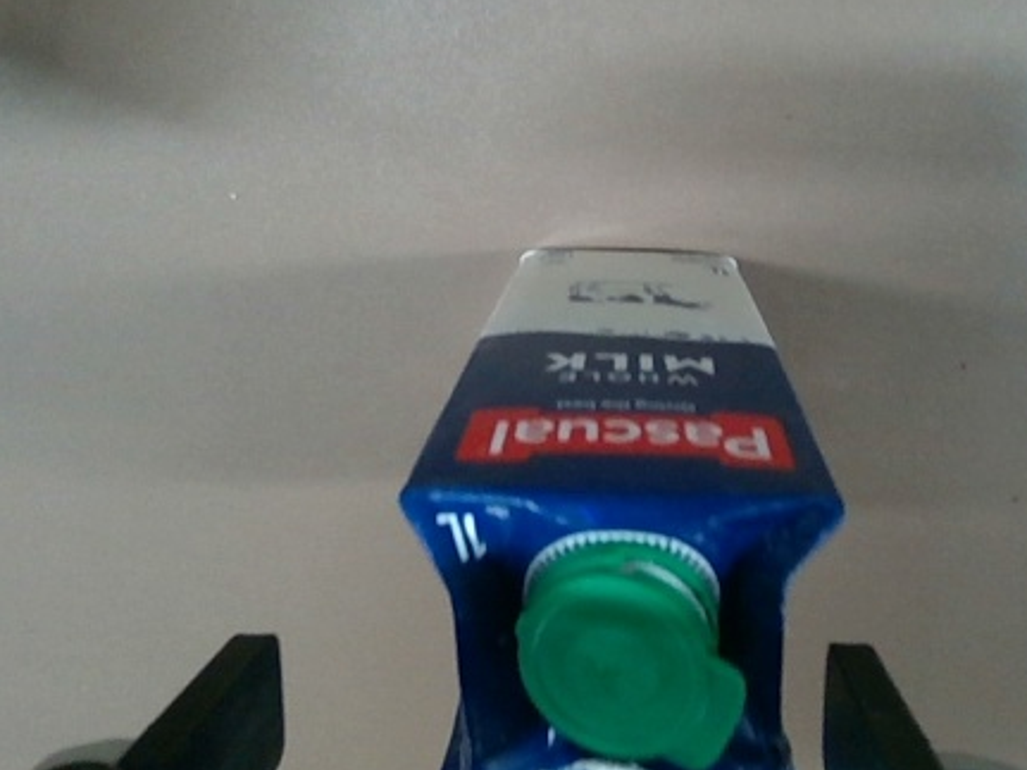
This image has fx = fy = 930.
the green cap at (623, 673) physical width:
3.0 centimetres
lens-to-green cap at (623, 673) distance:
13.6 centimetres
